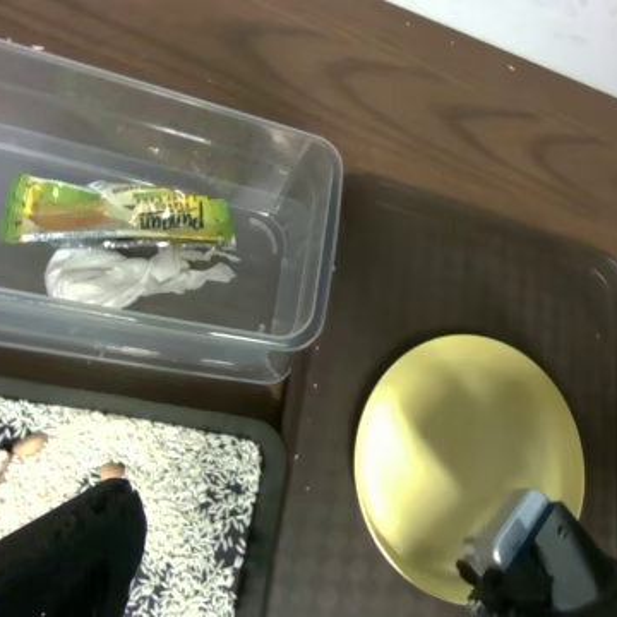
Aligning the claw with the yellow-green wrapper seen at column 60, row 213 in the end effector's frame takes 19.6 cm left and 2.4 cm down.
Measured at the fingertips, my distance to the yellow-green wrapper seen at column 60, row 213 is 32.5 cm.
